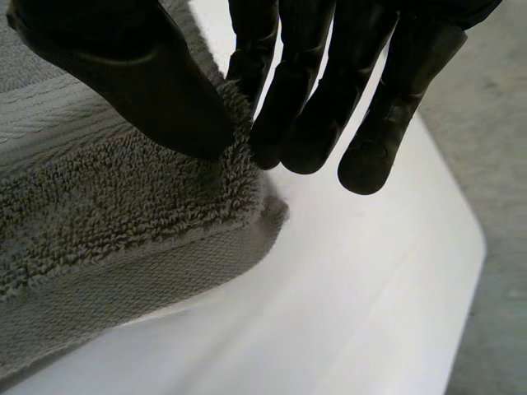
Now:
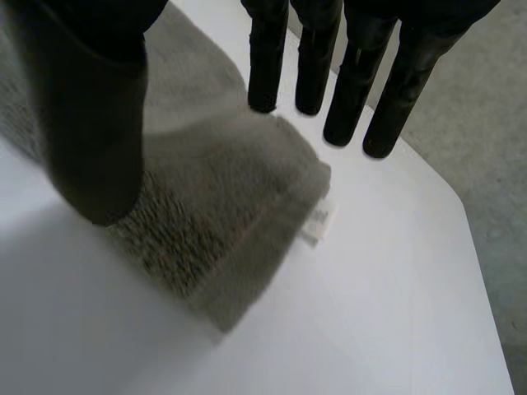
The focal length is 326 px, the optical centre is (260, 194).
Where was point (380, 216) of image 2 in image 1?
[349, 254]
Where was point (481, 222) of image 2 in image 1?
[501, 276]
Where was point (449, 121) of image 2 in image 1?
[504, 158]
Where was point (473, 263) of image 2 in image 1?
[454, 326]
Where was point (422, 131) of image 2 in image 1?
[469, 159]
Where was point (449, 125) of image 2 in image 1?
[503, 162]
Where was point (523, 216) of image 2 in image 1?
out of view
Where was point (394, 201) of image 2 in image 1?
[382, 238]
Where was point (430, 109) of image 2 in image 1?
[487, 138]
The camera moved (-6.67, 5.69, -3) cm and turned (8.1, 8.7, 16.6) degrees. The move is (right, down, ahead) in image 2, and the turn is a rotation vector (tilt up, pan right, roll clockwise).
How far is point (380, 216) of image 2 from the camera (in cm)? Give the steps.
Match in image 1: (349, 254)
Lens distortion: small
Without the rotation = (349, 254) rotated by (-8.1, -8.7, -16.6) degrees = (320, 279)
Shift in y = 279 − 216 = 63 px
Pixels from centre = 279 − 194 = 85 px
Depth = (focal length × move down − pixels from centre × move ahead) ÷ shift = (326 × 5.69 − 85 × (-3)) ÷ 63 = (1854.94 − (-255)) ÷ 63 = 2109.94 ÷ 63 = 33.5 cm
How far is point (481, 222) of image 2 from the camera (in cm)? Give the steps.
Match in image 1: (501, 276)
Lens distortion: small
Without the rotation = (501, 276) rotated by (-8.1, -8.7, -16.6) degrees = (456, 254)
Shift in y = 254 − 222 = 32 px
Pixels from centre = 254 − 194 = 60 px
Depth = (focal length × move down − pixels from centre × move ahead) ÷ shift = (326 × 5.69 − 60 × (-3)) ÷ 32 = (1854.94 − (-180)) ÷ 32 = 2034.94 ÷ 32 = 63.6 cm
